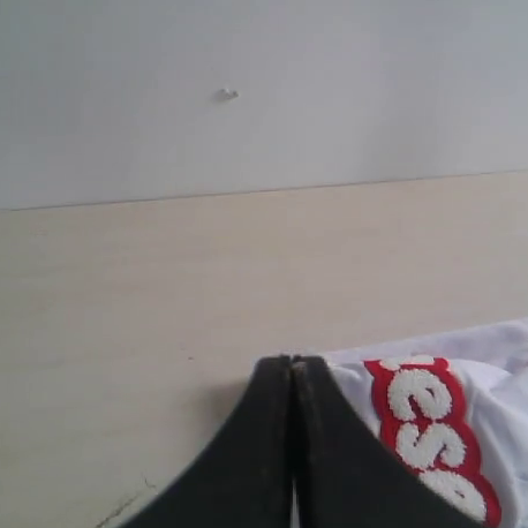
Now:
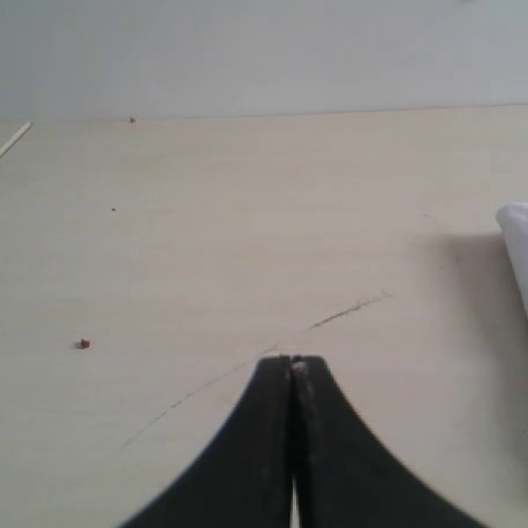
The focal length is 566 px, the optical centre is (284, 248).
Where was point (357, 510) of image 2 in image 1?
on the gripper
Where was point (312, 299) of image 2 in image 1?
[67, 511]
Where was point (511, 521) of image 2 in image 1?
out of view
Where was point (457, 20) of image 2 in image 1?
[211, 122]
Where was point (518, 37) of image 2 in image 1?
[270, 137]
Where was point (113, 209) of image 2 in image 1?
out of view
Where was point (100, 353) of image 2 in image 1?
out of view
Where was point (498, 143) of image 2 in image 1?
[258, 248]
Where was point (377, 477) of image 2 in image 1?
on the gripper
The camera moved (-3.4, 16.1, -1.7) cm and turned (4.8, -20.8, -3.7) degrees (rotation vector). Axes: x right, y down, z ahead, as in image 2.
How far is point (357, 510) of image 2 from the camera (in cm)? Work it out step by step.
Same point in image 1: it moves with the camera, so can't triangulate
Estimated depth ≈ 6.5 cm
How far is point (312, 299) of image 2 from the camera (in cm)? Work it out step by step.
Same point in image 1: (67, 511)
Lens distortion: small
Without the rotation = (67, 511) rotated by (-4.8, 20.8, 3.7) degrees = (261, 541)
Parallax in y = 541 - 299 = 242 px
Pixels from centre = 541 - 248 = 293 px
Depth = (focal length * move down - pixels from centre * move ahead) / parallax = (566 * 16.1 - 293 * (-1.7)) / 242 = (9112.6 - (-498.1)) / 242 = 9610.7 / 242 = 39.7 cm
